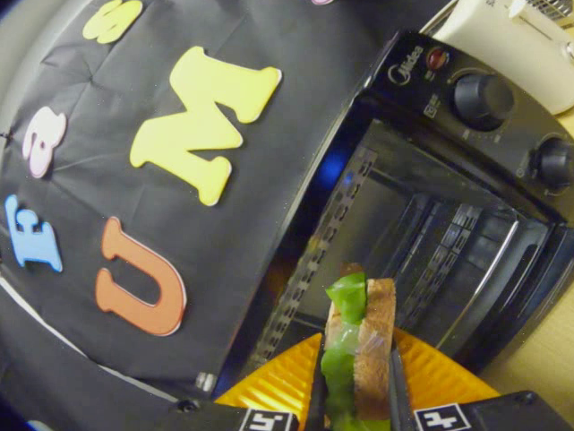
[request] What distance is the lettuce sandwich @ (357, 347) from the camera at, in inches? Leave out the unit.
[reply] 4.1
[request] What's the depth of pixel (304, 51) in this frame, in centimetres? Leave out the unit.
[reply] 52.1
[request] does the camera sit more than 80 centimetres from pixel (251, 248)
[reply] No.
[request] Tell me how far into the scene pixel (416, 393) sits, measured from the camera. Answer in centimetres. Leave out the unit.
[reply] 7.0
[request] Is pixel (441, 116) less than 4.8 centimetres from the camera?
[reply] No.
